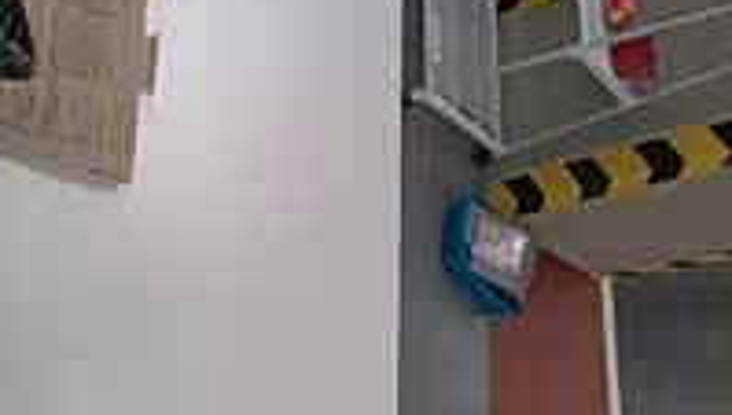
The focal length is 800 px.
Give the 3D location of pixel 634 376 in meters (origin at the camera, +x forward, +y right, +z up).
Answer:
(3.018, 1.023, -0.648)

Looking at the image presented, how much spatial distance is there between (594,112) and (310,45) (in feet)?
6.071

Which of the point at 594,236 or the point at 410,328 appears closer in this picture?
the point at 410,328

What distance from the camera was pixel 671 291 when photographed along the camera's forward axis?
142.89 inches

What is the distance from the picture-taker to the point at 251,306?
338 millimetres

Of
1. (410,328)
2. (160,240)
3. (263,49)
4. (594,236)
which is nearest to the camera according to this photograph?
(160,240)

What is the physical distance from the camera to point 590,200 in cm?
217.3

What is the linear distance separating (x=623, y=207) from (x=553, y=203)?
193mm

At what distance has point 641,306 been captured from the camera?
324.6 cm

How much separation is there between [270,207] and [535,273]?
2.225 meters

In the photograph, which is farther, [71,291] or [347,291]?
[347,291]

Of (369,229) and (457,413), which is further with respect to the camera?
(457,413)

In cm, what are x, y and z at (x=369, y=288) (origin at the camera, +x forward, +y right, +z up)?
(40.3, 0.2, -4.2)

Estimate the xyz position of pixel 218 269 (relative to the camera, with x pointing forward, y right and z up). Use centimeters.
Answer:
(32.8, -6.1, -2.6)

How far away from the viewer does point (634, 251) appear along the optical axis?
101.27 inches

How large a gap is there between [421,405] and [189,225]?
1.560 m

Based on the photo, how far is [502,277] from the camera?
2.065m

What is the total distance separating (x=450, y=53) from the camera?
218.2 centimetres

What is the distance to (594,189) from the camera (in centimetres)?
215.6

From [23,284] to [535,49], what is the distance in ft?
7.363

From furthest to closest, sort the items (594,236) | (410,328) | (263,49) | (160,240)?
(594,236)
(410,328)
(263,49)
(160,240)

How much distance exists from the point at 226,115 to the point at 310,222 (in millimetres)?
65

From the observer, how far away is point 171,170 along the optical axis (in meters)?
0.322
